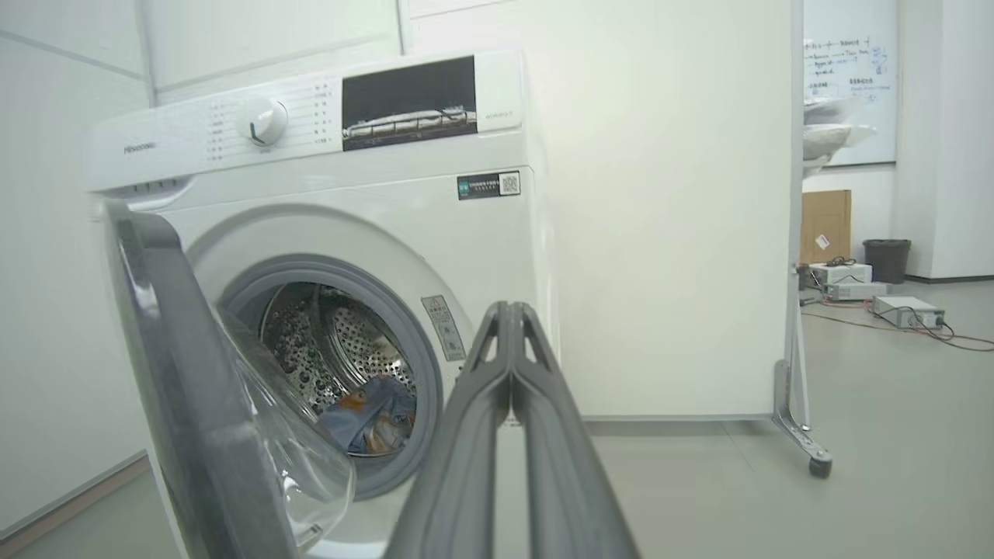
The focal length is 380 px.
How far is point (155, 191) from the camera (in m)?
0.39
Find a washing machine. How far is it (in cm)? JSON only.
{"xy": [326, 201], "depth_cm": 36.6}
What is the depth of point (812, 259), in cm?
241.7
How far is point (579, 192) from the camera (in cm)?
92.0
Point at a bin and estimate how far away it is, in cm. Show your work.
Pixel: (885, 260)
Endpoints: (864, 261), (907, 261)
Span in pixels = 907 − 864 = 43 px
Real span ≈ 25.6 cm
Depth = focal length × real span ÷ span in pixels = 380 × 25.6 ÷ 43 = 226.2 cm
